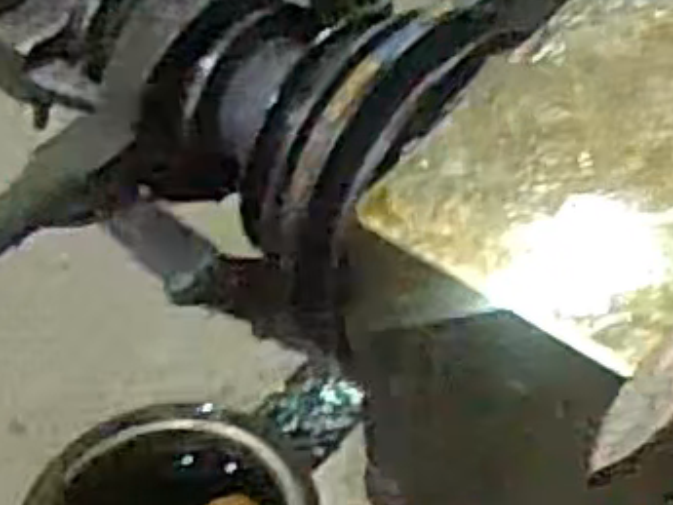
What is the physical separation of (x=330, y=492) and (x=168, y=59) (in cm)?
24.4

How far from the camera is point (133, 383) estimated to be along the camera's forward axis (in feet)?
5.553

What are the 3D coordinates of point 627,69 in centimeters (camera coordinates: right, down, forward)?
(9.9, -6.3, 42.5)

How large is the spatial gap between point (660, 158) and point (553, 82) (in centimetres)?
4.7

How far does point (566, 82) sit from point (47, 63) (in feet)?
0.729

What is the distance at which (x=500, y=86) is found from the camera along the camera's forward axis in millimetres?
427

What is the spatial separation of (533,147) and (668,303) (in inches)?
3.00

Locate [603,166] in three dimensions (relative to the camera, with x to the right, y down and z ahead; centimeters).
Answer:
(8.6, -2.8, 40.2)

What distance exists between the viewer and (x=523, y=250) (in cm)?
38.3

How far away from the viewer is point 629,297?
0.364 m

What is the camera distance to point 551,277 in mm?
375

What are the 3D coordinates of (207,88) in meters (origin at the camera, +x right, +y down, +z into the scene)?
(-0.049, -0.064, 0.507)

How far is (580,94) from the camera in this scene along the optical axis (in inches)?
16.57

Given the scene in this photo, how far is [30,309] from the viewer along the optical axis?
1.668 meters

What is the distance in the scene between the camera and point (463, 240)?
386mm

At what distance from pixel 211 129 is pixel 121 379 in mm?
1227

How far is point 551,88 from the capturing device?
1.390 ft
